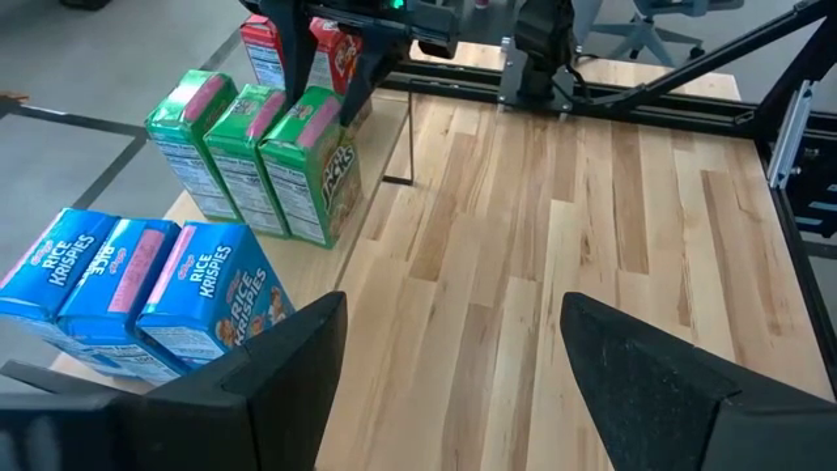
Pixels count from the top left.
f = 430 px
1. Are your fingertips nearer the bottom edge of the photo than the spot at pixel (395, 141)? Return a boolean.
True.
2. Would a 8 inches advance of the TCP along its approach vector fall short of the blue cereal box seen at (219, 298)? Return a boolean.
false
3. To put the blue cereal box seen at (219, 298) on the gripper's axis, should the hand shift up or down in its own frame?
In the tool frame, the vertical direction toward the blue cereal box seen at (219, 298) is down.
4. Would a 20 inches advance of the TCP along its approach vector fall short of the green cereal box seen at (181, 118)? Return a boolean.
false
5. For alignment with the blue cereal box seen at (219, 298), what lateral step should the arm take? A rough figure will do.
Roughly 12 centimeters left.
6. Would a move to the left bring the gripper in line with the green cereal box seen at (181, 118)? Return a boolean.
true
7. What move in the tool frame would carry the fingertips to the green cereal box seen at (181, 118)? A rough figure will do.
It's 20 centimeters left, 3 centimeters up and 24 centimeters forward.
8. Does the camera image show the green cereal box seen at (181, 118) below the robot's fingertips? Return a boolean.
False.
